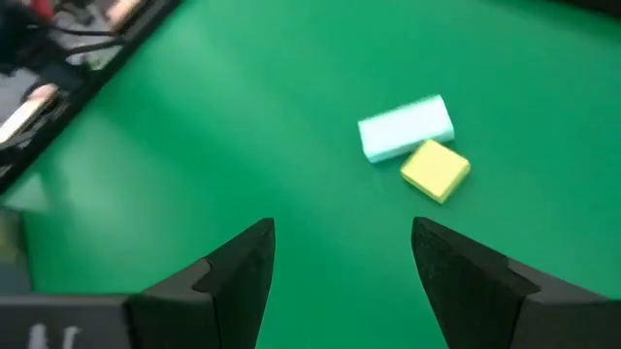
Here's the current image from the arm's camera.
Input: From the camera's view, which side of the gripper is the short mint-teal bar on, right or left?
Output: right
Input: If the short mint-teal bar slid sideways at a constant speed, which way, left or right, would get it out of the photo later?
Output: left
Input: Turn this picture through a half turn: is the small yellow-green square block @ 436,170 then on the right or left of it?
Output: left
